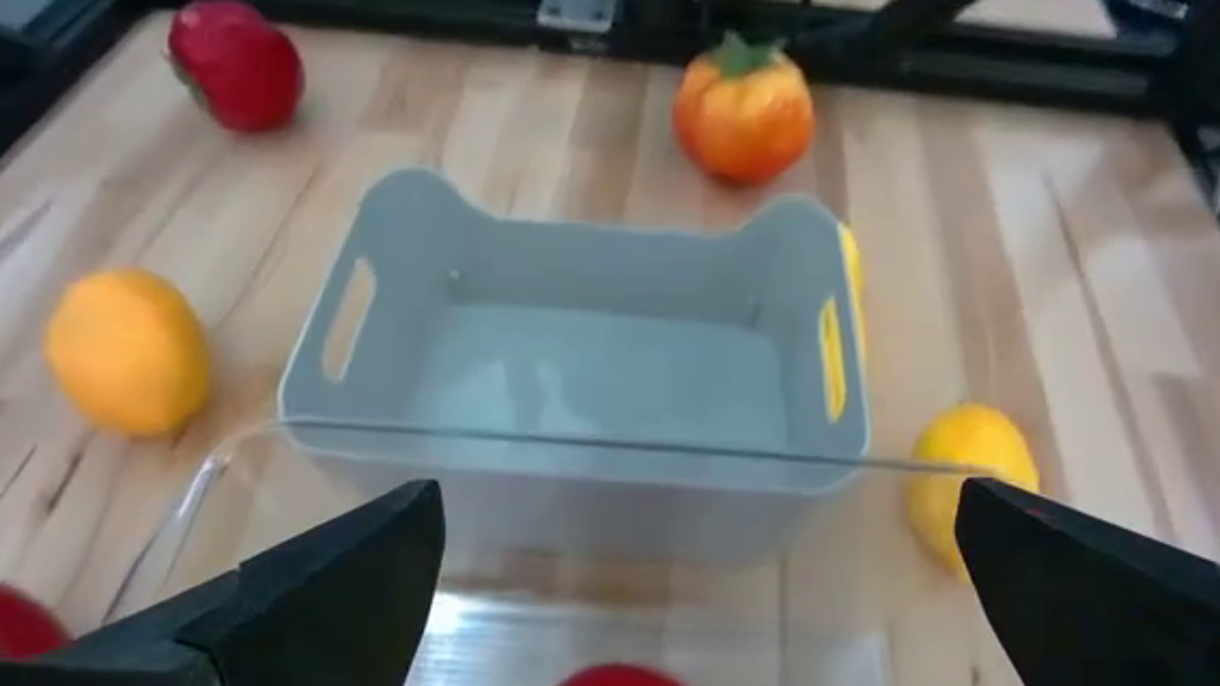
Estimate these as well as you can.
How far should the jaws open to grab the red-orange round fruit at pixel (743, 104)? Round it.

8cm

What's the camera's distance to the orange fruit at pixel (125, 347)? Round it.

27cm

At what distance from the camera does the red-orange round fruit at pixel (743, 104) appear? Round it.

37cm

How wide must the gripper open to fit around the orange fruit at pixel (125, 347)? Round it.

7cm

